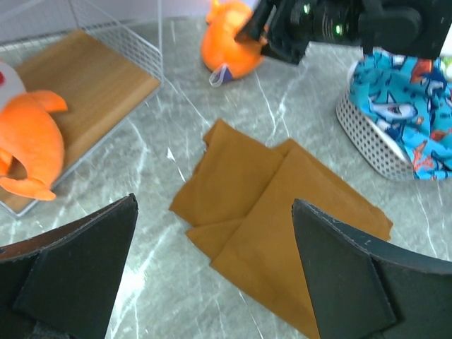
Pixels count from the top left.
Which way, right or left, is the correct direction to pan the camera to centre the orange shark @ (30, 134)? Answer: Left.
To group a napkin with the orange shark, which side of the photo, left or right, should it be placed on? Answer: Left.
